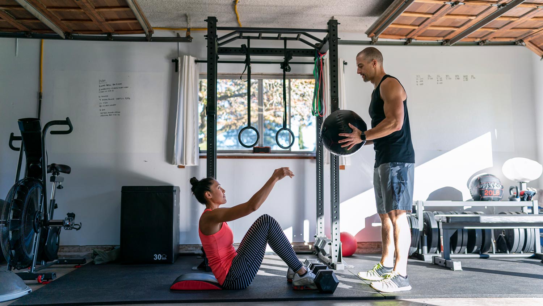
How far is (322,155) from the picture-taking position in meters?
4.49

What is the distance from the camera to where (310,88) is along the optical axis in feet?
16.4

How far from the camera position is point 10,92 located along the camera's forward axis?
4629mm

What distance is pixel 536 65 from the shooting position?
502 cm

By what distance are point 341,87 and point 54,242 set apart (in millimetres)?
3595

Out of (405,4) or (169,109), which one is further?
(169,109)

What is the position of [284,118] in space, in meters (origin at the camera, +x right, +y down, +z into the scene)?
(0.14, -0.37, 4.12)

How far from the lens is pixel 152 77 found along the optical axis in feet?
15.6

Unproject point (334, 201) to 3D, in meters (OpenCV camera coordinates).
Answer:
(0.60, 0.46, 3.71)

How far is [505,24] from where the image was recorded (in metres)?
4.34

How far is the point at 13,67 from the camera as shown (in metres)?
4.66

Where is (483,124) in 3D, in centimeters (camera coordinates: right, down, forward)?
(273, -37, 498)

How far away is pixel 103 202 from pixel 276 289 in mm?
2715

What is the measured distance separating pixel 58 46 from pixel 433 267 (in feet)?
16.1

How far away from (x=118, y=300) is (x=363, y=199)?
3.12 meters

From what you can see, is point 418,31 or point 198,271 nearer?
point 198,271

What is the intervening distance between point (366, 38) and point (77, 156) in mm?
3888

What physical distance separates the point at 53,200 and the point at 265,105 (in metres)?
2.59

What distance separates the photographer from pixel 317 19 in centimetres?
467

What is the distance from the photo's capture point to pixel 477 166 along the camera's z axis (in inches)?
194
